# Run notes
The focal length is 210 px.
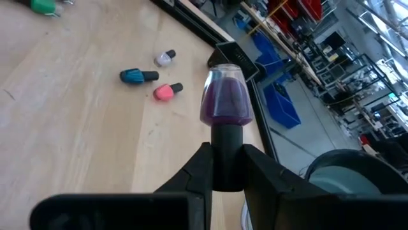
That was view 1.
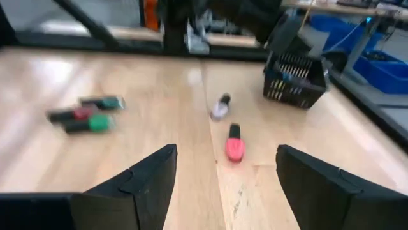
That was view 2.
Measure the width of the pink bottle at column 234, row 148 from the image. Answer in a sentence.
Measured across, the pink bottle at column 234, row 148 comes to 0.025 m.

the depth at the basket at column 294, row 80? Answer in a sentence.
The distance between the lens and the basket at column 294, row 80 is 0.347 m.

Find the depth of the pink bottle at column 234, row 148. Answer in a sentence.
The depth of the pink bottle at column 234, row 148 is 0.268 m.

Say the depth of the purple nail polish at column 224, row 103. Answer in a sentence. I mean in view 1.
The depth of the purple nail polish at column 224, row 103 is 0.099 m.

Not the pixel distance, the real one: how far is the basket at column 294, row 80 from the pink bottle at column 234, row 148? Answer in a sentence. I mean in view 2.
The vector from the basket at column 294, row 80 to the pink bottle at column 234, row 148 has a length of 0.171 m.

